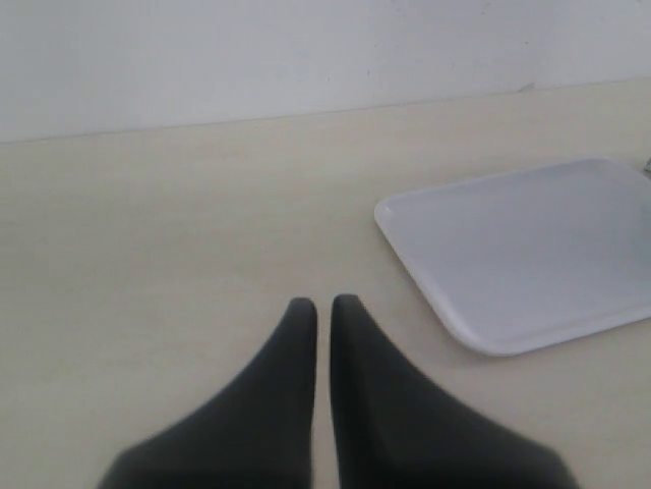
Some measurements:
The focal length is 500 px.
point (576, 240) distance to camera - 0.422 m
Euclidean point (362, 36)–point (537, 114) - 0.244 m
point (106, 48) distance from lens - 0.593 m
point (312, 290) → point (125, 206) length - 0.245 m
viewer distance to point (362, 36) - 0.629 m
